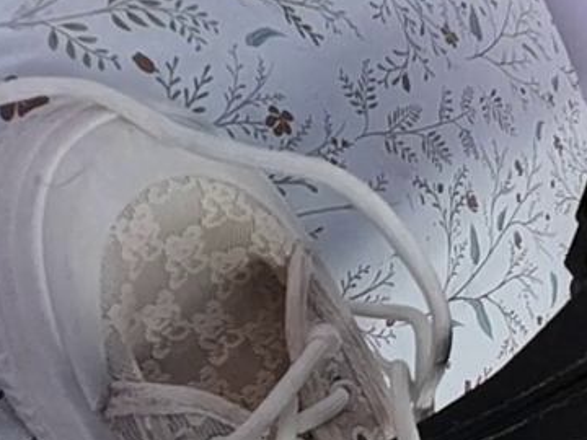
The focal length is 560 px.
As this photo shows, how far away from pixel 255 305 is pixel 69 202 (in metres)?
0.067

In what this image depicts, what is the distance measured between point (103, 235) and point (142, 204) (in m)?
0.013

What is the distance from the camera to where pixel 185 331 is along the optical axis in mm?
142

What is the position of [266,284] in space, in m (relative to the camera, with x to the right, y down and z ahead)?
(-0.008, 0.019, 0.163)

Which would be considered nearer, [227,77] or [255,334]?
[255,334]

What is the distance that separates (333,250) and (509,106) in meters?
0.229

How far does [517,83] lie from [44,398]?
1.312ft

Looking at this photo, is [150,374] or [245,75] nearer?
[150,374]

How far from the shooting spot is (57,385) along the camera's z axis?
10.8cm

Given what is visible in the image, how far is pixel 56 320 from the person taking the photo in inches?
4.19

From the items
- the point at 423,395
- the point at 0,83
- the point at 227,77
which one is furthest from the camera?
the point at 227,77

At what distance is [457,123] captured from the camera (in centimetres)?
32.2

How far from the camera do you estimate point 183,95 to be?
19.7cm

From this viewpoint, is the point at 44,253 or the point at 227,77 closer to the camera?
the point at 44,253

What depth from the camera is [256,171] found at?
0.488 feet

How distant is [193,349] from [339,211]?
0.112 meters

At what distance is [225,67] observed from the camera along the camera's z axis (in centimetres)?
21.3

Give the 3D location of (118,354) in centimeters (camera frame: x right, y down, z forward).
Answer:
(-3.8, 2.9, 11.3)

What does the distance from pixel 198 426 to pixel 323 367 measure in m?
0.041

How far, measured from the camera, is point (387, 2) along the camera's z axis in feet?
0.996

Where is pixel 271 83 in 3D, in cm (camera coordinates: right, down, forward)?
(-0.9, -5.7, 22.7)

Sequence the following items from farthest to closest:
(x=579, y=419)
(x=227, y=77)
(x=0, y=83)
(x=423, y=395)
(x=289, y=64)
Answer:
(x=289, y=64) → (x=227, y=77) → (x=0, y=83) → (x=423, y=395) → (x=579, y=419)

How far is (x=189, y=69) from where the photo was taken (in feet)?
0.661
